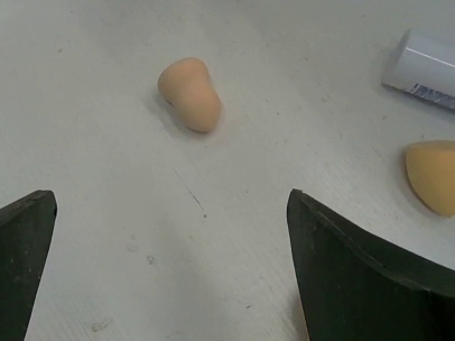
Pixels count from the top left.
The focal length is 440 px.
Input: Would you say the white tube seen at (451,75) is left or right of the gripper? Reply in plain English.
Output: Right, judging by the image.
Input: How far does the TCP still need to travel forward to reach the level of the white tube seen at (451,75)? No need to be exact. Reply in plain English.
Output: Roughly 16 centimeters ahead of the tips.
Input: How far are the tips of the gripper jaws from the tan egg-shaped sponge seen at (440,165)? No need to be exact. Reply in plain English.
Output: 22 centimeters from the fingertips.
